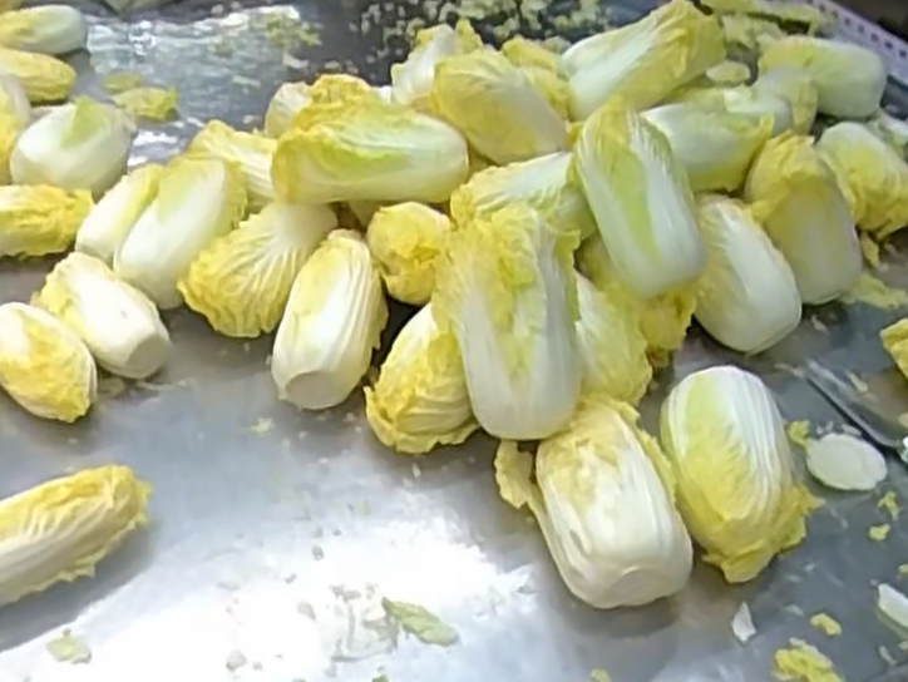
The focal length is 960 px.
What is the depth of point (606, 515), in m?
0.553
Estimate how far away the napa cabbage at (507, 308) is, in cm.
61.6
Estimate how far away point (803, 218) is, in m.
0.731
